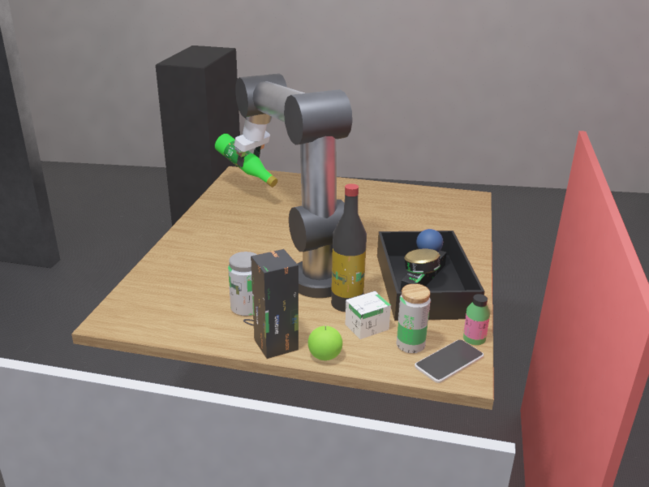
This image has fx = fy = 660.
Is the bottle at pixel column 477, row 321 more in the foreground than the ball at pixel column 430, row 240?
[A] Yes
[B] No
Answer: A
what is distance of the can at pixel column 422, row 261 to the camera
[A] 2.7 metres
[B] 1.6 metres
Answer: B
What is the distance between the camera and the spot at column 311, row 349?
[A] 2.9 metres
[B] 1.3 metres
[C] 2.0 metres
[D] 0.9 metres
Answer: B
